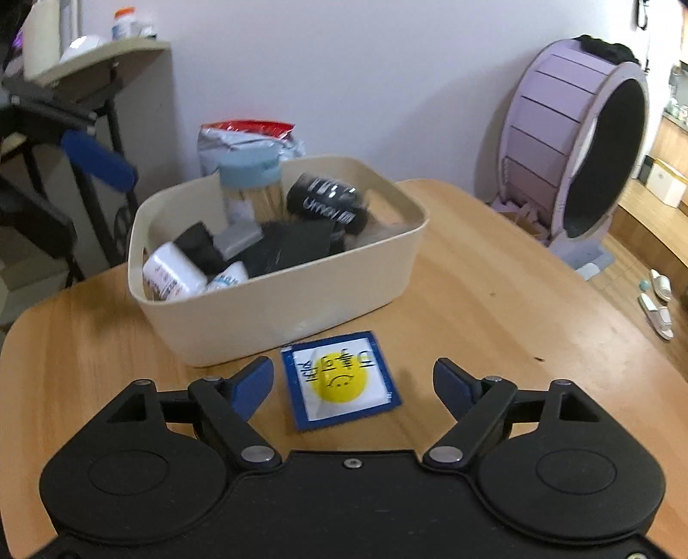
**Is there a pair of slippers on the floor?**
Yes, there is.

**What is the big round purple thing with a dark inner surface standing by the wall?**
It looks like an exercise wheel for a pet, such as a cat.

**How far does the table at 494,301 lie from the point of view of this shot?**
0.233 m

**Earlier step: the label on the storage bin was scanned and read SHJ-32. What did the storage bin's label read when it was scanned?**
SHJ-32

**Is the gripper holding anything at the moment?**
No, it's empty.

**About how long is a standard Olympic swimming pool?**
50 metres

